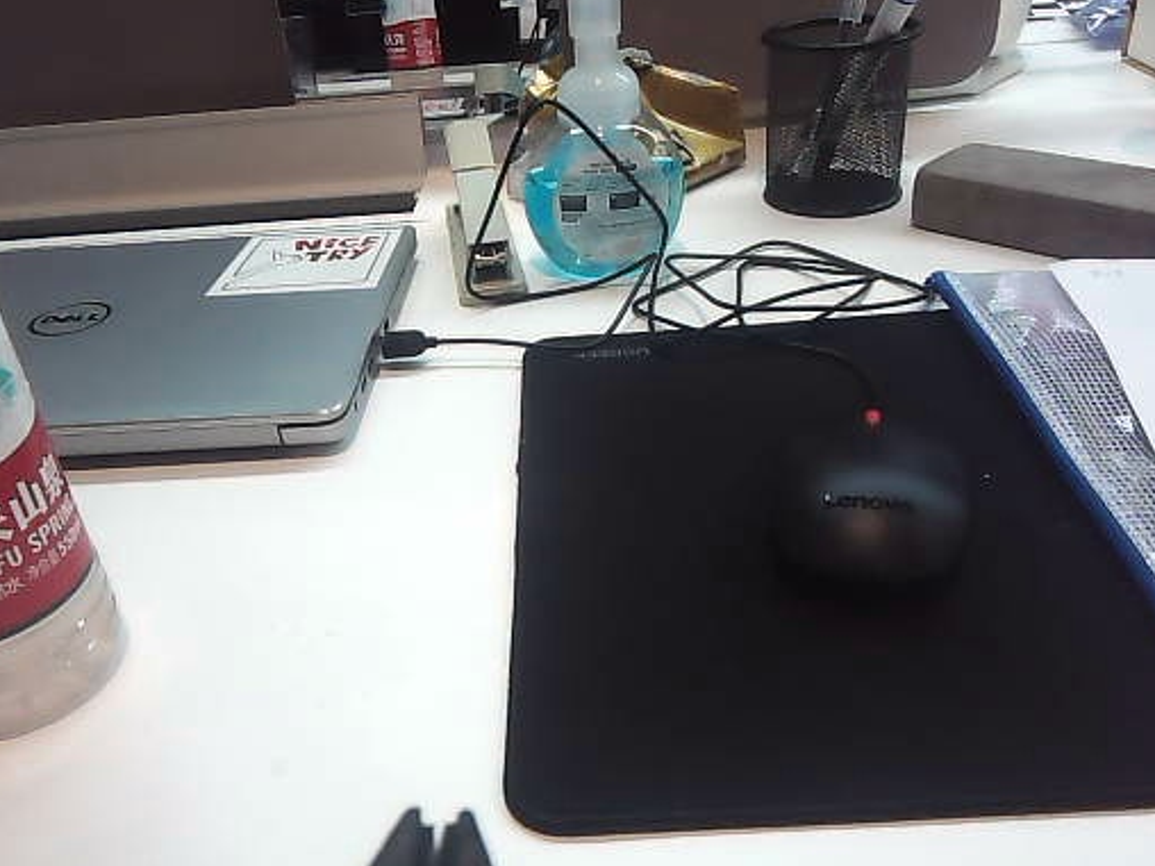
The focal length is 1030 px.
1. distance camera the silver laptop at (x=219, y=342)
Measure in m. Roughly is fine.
0.49 m
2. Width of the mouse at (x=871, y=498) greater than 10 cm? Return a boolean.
false
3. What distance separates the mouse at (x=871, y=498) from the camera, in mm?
322 mm
